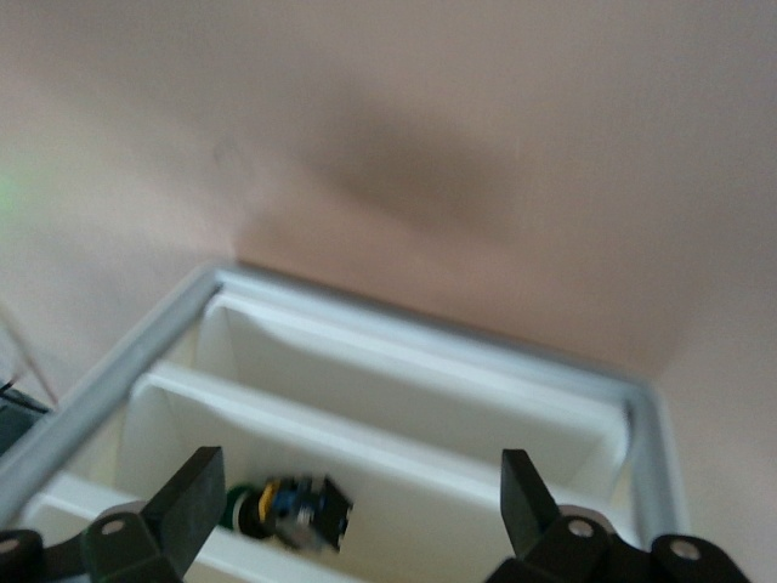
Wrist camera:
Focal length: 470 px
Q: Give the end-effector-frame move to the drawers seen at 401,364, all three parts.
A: right by 0.016 m, then up by 0.009 m, then forward by 0.126 m
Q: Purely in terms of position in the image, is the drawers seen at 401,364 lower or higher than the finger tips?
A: higher
